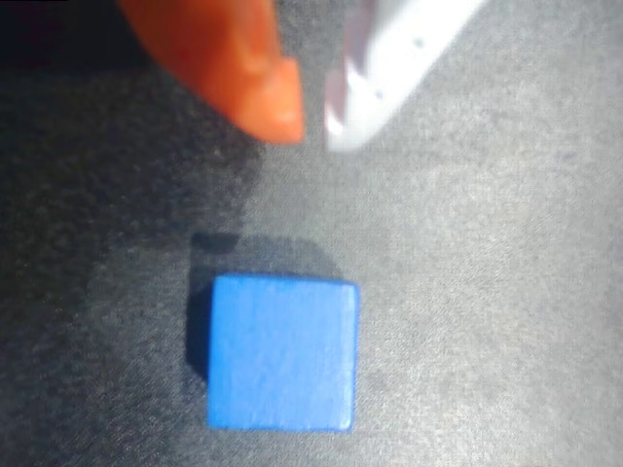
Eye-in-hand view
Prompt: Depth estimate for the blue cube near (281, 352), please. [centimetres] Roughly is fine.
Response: It's 13 centimetres away.

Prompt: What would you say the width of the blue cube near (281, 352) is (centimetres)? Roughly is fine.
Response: Close to 3 centimetres.

